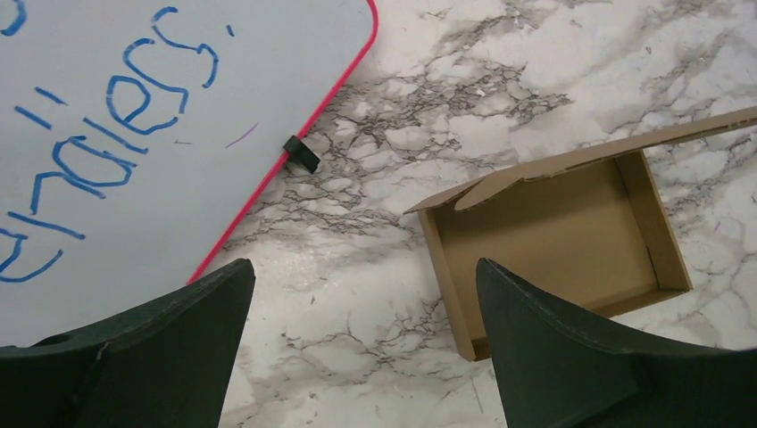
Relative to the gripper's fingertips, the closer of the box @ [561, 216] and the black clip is the black clip.
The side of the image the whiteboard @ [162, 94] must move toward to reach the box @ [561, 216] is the right.
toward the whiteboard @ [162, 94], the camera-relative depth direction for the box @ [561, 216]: closer
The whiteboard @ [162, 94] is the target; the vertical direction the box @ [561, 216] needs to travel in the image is up.
